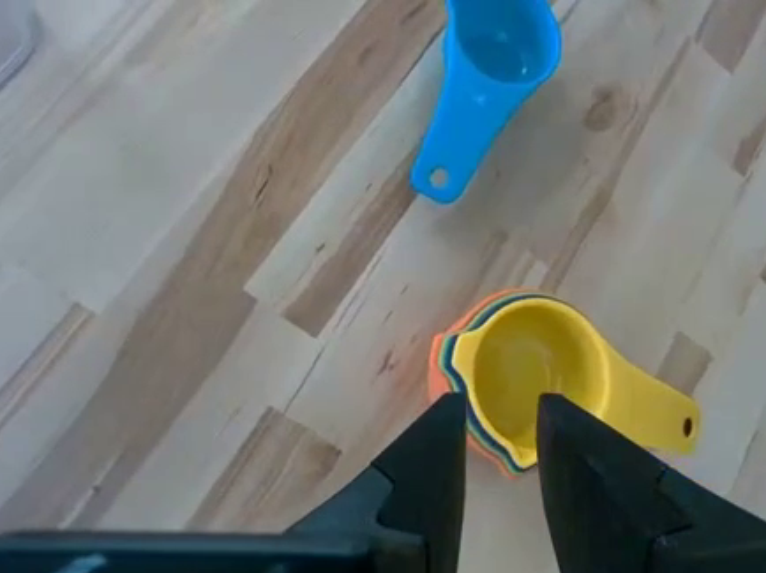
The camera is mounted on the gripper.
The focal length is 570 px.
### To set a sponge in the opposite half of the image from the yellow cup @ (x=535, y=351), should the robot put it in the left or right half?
Left.

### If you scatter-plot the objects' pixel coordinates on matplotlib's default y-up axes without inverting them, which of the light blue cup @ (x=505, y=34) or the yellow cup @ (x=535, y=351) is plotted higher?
The yellow cup.

